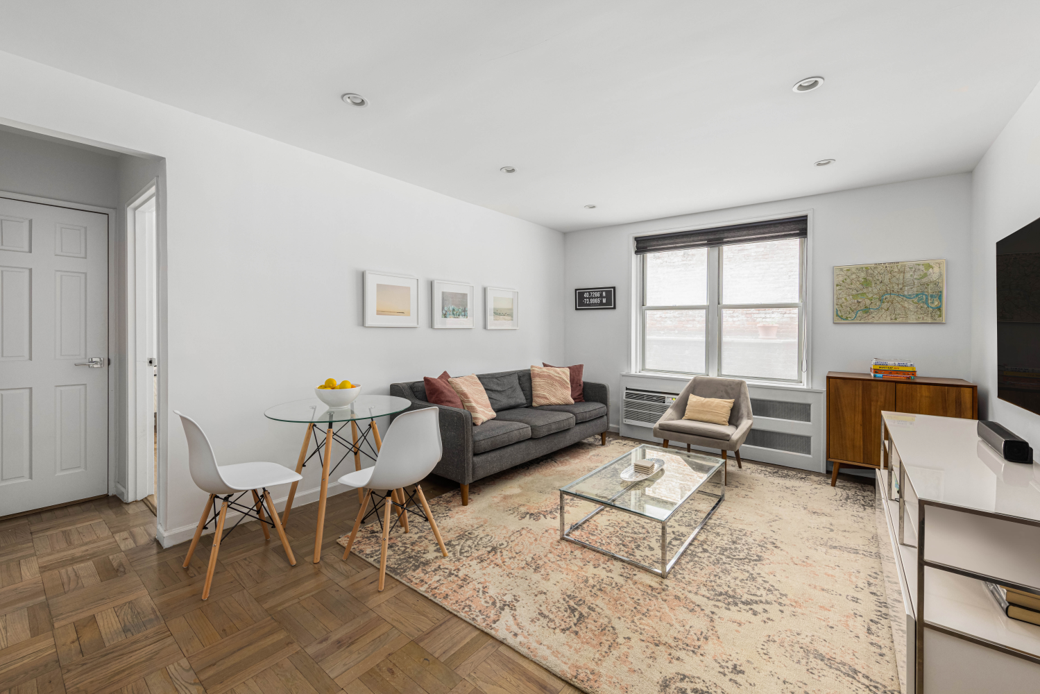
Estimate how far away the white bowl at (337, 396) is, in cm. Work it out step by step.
Opposite edges: (315, 392), (360, 389)
True span ≈ 27.9 cm
Span in pixels = √((360 - 315)² + (392 - 389)²) = 45 px
Focal length ≈ 440 px
Depth = focal length × true span / span in pixels = 440 × 27.9 / 45 = 272.8 cm
